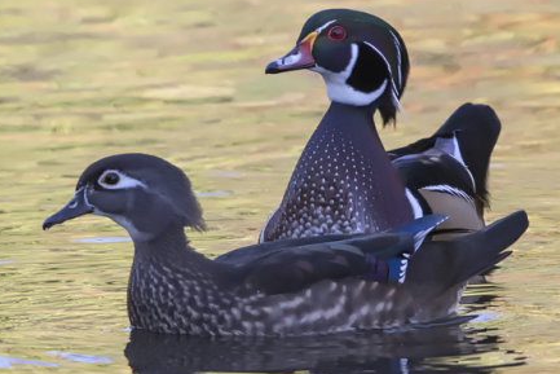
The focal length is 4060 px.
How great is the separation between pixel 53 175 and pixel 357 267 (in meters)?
6.07

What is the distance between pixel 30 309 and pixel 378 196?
1.95 m

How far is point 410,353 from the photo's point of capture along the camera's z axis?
1614 centimetres

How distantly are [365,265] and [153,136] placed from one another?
7.72 metres

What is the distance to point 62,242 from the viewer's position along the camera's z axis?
66.7 feet

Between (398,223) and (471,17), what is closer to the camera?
(398,223)

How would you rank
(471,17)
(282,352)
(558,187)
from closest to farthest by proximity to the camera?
(282,352) → (558,187) → (471,17)

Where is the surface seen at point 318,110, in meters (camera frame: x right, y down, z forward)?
(0.25, -0.49, 25.95)

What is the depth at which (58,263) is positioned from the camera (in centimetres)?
1932

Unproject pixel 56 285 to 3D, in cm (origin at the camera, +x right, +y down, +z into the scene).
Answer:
(-102, 45, 1846)

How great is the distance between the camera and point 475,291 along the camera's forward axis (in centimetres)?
1826

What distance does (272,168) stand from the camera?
75.0 ft

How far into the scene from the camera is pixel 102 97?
26739 millimetres

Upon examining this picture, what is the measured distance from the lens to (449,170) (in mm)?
19855

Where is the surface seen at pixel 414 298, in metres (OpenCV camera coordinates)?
(0.56, 0.47, 17.05)

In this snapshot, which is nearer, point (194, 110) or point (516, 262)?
point (516, 262)

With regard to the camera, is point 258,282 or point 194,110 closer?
point 258,282

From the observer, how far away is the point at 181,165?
2310 cm

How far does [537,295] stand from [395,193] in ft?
4.33

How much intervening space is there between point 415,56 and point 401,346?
12.2 meters

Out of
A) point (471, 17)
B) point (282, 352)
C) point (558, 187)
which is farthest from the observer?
point (471, 17)

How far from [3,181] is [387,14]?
355 inches

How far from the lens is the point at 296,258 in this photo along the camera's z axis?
16.6 metres
